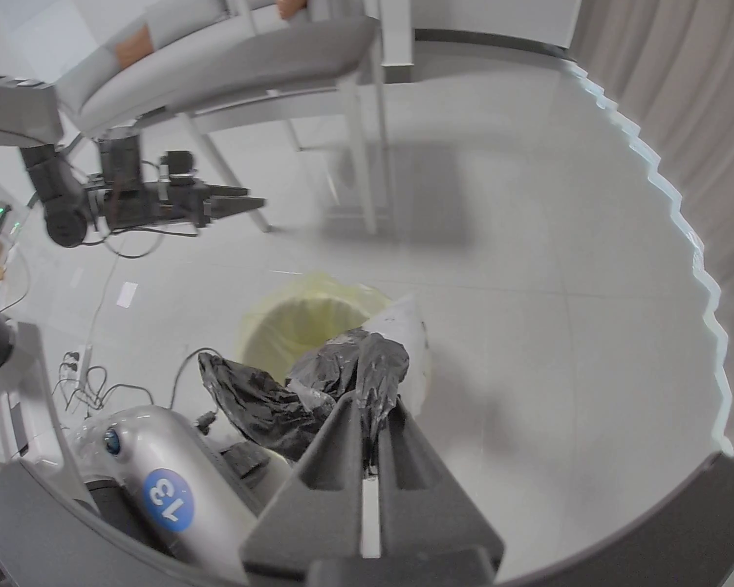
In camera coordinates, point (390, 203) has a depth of 70 cm.
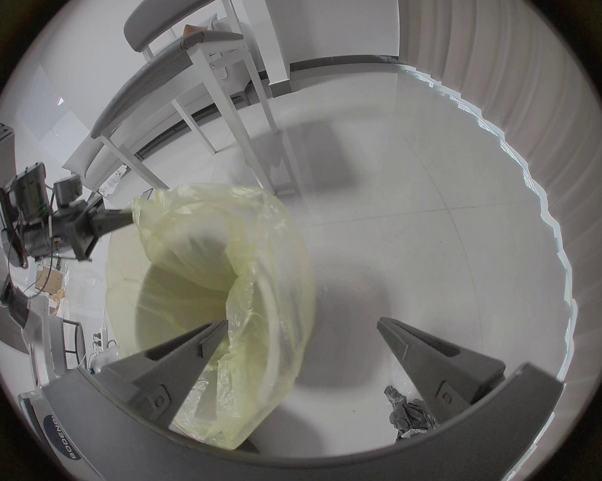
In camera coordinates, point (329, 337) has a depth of 31 cm.
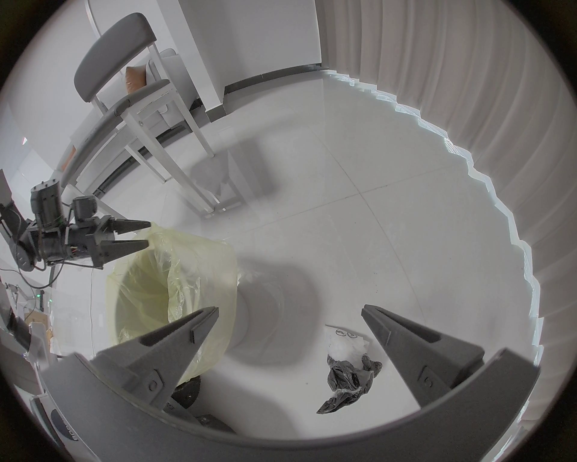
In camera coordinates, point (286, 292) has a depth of 38 cm.
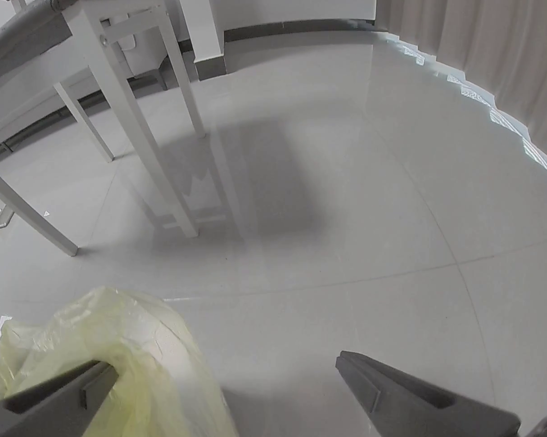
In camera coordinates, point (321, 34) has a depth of 142 cm.
